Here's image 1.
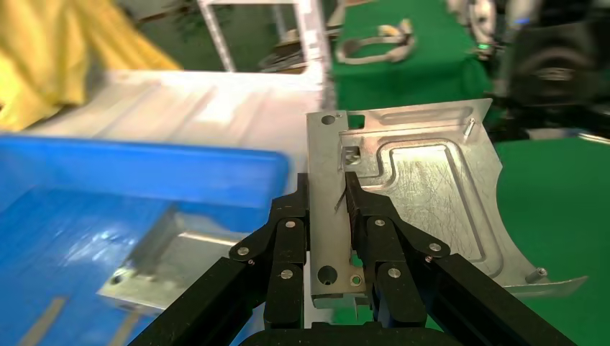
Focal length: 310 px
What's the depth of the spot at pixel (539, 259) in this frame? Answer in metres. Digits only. 0.508
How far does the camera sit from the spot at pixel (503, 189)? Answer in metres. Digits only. 0.631
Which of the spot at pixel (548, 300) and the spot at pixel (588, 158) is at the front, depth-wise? spot at pixel (548, 300)
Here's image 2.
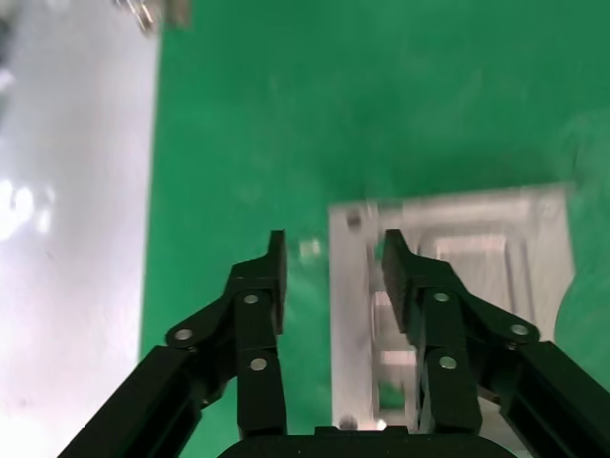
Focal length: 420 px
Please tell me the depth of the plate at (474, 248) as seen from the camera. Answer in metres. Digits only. 0.231
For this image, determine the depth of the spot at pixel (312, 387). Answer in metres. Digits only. 0.244
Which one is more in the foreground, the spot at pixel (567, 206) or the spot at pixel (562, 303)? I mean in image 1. spot at pixel (562, 303)
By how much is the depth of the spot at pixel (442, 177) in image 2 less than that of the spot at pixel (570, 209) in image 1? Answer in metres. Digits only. 0.312
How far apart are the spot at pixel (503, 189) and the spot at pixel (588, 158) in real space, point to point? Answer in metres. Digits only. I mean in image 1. 0.191
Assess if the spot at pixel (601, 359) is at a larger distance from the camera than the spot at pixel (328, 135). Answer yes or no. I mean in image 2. No.
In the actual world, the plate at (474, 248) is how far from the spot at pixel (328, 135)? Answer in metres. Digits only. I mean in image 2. 0.118
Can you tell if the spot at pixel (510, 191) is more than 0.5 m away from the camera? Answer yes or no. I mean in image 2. No.
